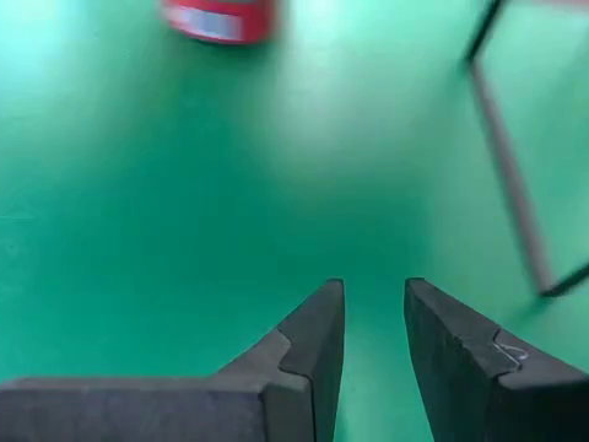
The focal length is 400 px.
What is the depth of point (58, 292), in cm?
15.9
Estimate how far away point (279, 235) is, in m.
0.191
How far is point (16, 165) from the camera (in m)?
0.186
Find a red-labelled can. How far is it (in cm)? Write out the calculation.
Position in the image: (233, 22)
Edge pixels: (169, 22), (271, 22)
Size in pixels = 271 - 169 = 102 px
Physical size ≈ 6.4 cm
Depth = focal length · physical size / size in pixels = 400 · 6.4 / 102 = 25.1 cm
